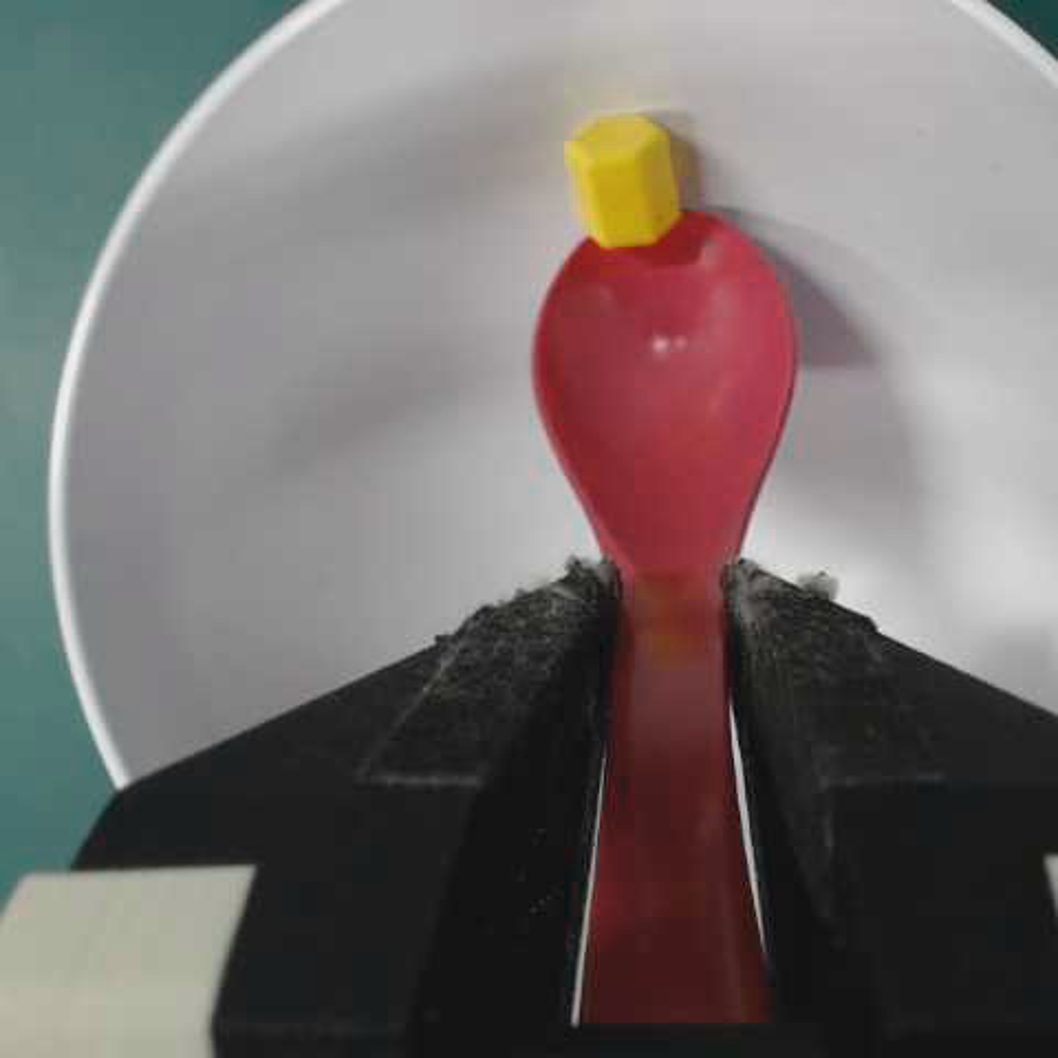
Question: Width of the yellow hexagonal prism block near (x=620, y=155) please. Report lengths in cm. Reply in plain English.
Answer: The estimated width of the yellow hexagonal prism block near (x=620, y=155) is 1.4 centimetres.

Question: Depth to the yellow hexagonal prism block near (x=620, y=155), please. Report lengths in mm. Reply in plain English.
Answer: The yellow hexagonal prism block near (x=620, y=155) is at a depth of 195 millimetres.

